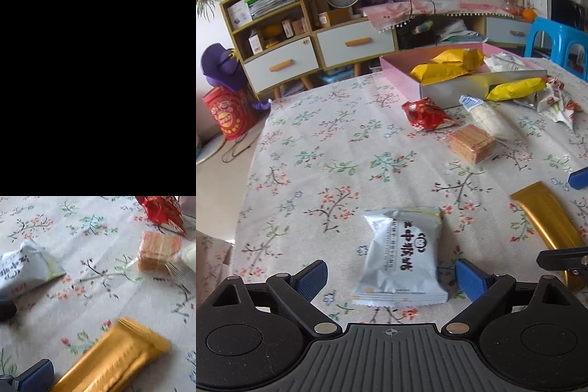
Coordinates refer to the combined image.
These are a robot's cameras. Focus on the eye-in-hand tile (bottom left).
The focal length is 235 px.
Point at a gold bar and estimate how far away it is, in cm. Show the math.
Position in the image: (104, 373)
Edges: (84, 353), (122, 391)
Apparent size = √((122 - 84)² + (391 - 353)²) = 54 px
True size ≈ 3.4 cm
Distance from the camera = focal length · true size / apparent size = 235 · 3.4 / 54 = 14.8 cm
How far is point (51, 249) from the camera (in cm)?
22.6
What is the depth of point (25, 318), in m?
0.176
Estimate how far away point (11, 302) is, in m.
0.167
